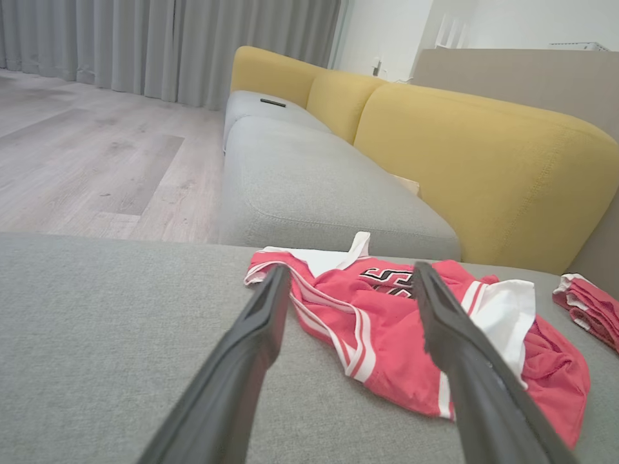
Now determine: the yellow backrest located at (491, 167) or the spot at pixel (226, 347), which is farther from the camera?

The yellow backrest located at (491, 167).

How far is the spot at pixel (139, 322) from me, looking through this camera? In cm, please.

26.6 centimeters.

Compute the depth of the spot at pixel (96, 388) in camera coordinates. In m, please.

0.209 meters.

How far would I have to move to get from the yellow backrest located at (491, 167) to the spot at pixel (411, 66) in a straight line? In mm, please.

1286 millimeters.

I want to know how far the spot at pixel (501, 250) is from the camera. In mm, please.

723 millimeters.

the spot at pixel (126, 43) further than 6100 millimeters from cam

No.

